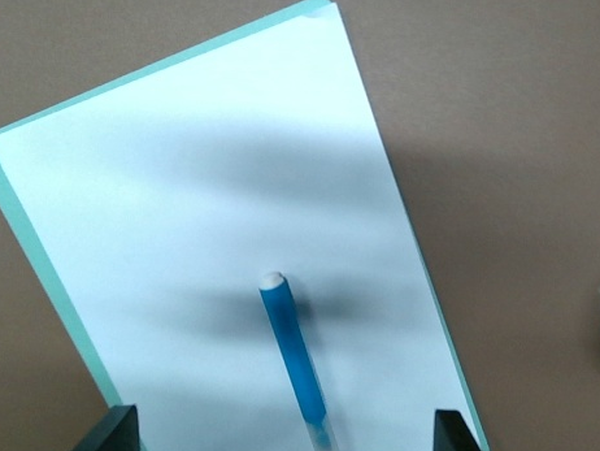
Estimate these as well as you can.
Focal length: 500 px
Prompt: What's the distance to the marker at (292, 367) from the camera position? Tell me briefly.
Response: Somewhere near 30.5 cm.

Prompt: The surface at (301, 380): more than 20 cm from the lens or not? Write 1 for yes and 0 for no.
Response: 1

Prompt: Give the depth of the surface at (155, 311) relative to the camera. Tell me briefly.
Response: The surface at (155, 311) sits about 31.4 cm away.

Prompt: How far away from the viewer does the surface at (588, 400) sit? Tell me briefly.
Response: Approximately 31.6 cm.

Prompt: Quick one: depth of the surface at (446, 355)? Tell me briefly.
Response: Around 31.1 cm.

